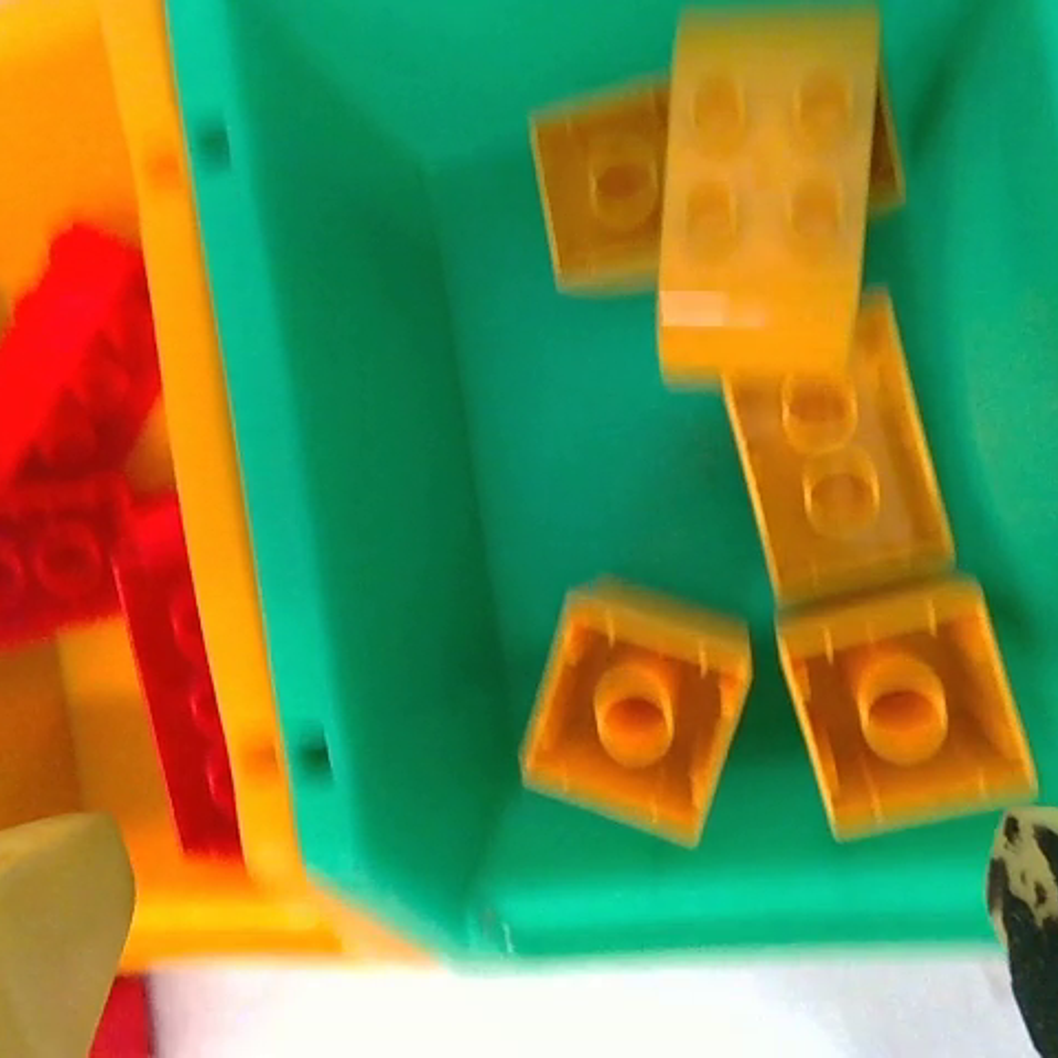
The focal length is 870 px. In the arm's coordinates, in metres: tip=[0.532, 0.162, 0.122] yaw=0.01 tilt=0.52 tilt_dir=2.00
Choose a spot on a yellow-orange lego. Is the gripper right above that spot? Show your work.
Yellow-orange lego: pixel (644, 688)
Spot straight below the gripper: (631, 738)
Offset right in the image ≈ 0.003 m
Offset up in the image ≈ 0.009 m
Image right, in the arm's axes = (cos(yaw), sin(yaw)) = (cos(0.01), sin(0.01)) = (1.000, 0.010)
Image up, in the arm's axes = (-sin(yaw), cos(yaw)) = (-0.010, 1.000)
Move = offset right * image right + offset up * image up = 0.003 * (1.000, 0.010) + 0.009 * (-0.010, 1.000) = (0.003, 0.009) m
New position = tip + move = (0.532, 0.162) + (0.003, 0.009) = (0.535, 0.171) m
Length of the move = sqrt(0.003^2 + 0.009^2) = 0.009 m
Lined up (within 0.02 m)? 0.009 < 0.02, so yes
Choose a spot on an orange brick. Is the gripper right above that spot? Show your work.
Orange brick: pixel (834, 457)
Spot straight below the gripper: (631, 738)
Offset right in the image ≈ 0.035 m
Offset up in the image ≈ 0.049 m
Image right, in the arm's axes = (cos(yaw), sin(yaw)) = (cos(0.01), sin(0.01)) = (1.000, 0.010)
Image up, in the arm's axes = (-sin(yaw), cos(yaw)) = (-0.010, 1.000)
Move = offset right * image right + offset up * image up = 0.035 * (1.000, 0.010) + 0.049 * (-0.010, 1.000) = (0.035, 0.049) m
New position = tip + move = (0.532, 0.162) + (0.035, 0.049) = (0.567, 0.211) m
Length of the move = sqrt(0.035^2 + 0.049^2) = 0.060 m
Lined up (within 0.02 m)? 0.060 >= 0.02, so no
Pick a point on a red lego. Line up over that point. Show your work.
Red lego: pixel (60, 397)
Spot straight below the gripper: (631, 738)
Offset right in the image ≈ -0.126 m
Offset up in the image ≈ 0.067 m
Image right, in the arm's axes = (cos(yaw), sin(yaw)) = (cos(0.01), sin(0.01)) = (1.000, 0.010)
Image up, in the arm's axes = (-sin(yaw), cos(yaw)) = (-0.010, 1.000)
Move = offset right * image right + offset up * image up = -0.126 * (1.000, 0.010) + 0.067 * (-0.010, 1.000) = (-0.127, 0.066) m
New position = tip + move = (0.532, 0.162) + (-0.127, 0.066) = (0.405, 0.228) m
Length of the move = sqrt((-0.127)^2 + 0.066^2) = 0.143 m
Lined up before moving (within 0.02 m)? 0.143 >= 0.02, so no
